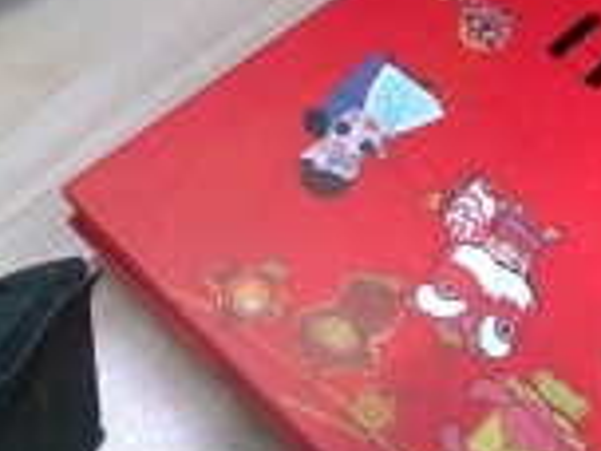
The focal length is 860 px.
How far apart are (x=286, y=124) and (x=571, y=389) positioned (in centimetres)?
6.3

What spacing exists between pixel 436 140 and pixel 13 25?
0.093 metres

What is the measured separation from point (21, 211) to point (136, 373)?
0.039 meters

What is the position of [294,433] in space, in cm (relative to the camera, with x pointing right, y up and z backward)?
(-0.1, -3.0, -12.5)

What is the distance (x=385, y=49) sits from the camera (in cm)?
15.6

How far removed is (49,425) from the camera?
0.083 metres

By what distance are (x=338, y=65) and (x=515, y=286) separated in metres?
0.050

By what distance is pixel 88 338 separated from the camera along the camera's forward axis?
0.311ft

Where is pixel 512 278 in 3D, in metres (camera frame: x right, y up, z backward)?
(0.034, -0.009, -0.136)

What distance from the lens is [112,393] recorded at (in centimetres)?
14.4

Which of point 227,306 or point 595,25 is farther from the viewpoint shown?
point 595,25

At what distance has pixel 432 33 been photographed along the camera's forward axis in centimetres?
15.9

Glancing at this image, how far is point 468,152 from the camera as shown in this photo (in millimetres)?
147

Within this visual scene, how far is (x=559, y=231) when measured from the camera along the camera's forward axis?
5.55 inches

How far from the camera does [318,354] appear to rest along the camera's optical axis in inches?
5.04

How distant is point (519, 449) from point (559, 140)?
0.056 metres

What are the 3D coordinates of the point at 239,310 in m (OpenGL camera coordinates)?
(-0.009, -0.013, -0.130)

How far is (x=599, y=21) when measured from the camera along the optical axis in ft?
0.538

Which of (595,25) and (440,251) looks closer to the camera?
(440,251)
